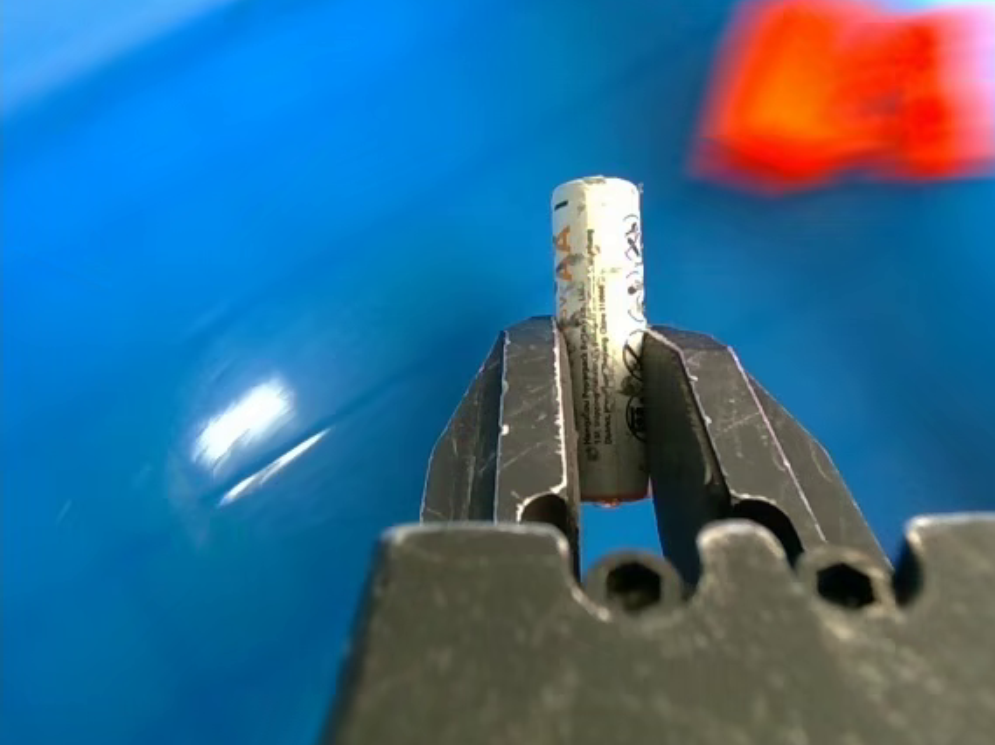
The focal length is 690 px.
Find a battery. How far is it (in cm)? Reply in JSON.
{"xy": [598, 285], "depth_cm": 10.1}
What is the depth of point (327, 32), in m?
0.143
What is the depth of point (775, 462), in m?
0.070
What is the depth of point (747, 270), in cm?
12.9
